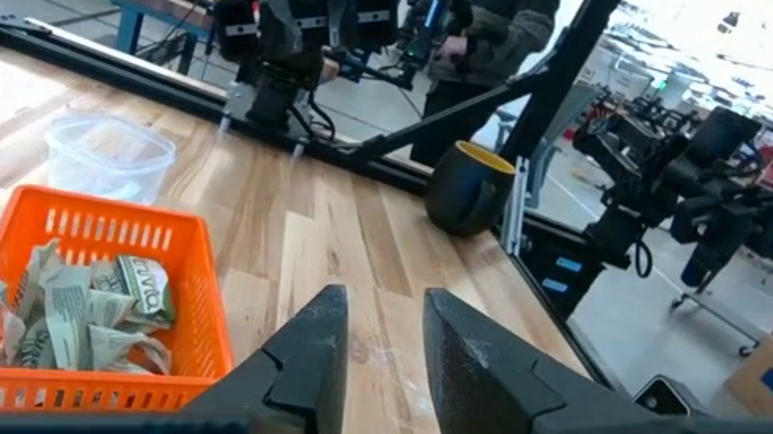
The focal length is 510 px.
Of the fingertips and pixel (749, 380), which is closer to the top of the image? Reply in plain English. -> The fingertips are closer to the top edge than pixel (749, 380).
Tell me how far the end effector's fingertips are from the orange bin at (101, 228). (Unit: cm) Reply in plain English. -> From the end effector fingertips to the orange bin it is 26.5 cm.
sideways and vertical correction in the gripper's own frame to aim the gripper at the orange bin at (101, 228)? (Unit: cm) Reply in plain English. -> To line the gripper up with the orange bin at (101, 228) in its own frame, it should move 16.4 cm to the left and 5.4 cm down.
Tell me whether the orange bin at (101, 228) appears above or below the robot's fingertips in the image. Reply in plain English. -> In the image, the orange bin at (101, 228) is above the robot's fingertips.
